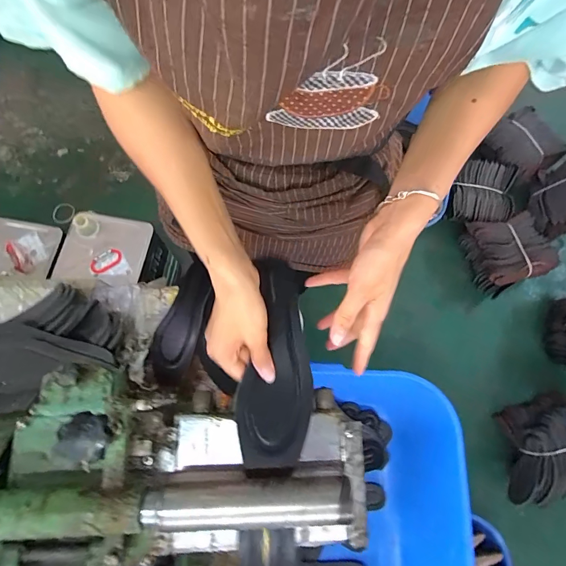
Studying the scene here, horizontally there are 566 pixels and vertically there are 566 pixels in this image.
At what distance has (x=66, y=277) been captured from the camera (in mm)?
998

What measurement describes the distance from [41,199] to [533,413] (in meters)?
2.015

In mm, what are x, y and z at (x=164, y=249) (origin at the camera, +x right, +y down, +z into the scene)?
(-384, -108, 1155)

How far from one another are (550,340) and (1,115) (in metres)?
2.386

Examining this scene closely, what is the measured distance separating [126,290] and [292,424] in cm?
41.2

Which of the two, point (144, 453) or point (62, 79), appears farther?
point (62, 79)

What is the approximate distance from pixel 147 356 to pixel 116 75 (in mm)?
411

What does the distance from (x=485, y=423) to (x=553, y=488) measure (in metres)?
0.240

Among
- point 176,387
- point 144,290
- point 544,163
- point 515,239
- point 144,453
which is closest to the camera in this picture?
point 144,453

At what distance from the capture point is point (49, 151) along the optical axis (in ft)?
5.038

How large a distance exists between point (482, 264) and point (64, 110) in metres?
1.852

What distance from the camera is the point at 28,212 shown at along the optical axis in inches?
58.12

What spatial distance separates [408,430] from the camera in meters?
0.772

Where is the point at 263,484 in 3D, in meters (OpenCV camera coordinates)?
(-0.017, 0.177, 0.313)

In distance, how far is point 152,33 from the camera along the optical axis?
0.663ft

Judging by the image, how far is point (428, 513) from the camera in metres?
0.709

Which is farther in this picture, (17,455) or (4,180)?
(4,180)

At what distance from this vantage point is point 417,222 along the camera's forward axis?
1.011ft

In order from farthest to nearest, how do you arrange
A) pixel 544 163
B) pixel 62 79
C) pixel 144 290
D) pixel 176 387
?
pixel 62 79, pixel 544 163, pixel 144 290, pixel 176 387

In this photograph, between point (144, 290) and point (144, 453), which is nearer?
point (144, 453)

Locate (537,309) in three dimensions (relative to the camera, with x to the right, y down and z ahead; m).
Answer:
(0.964, 0.100, 1.355)

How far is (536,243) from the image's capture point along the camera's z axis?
130.5 centimetres

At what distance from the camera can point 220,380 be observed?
1.823 ft
